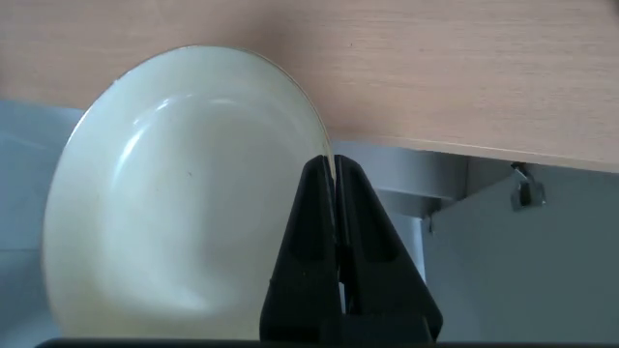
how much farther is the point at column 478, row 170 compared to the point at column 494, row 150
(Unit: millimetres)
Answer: 265 mm
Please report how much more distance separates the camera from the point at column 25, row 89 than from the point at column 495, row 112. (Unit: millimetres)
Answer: 72 mm
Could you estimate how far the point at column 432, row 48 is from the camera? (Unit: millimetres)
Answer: 217 mm
